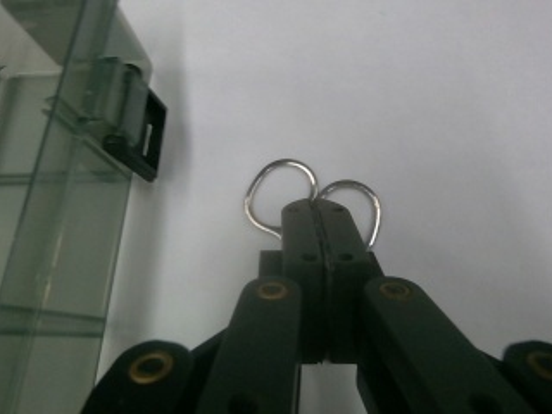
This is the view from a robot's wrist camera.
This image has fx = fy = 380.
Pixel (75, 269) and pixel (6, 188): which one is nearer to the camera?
pixel (75, 269)
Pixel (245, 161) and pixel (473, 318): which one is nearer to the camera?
pixel (473, 318)
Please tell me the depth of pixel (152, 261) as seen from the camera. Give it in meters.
0.118 metres
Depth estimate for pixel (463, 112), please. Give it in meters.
0.126 metres
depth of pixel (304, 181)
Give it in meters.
0.123 metres
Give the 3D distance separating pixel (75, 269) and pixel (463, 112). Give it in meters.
0.128 metres
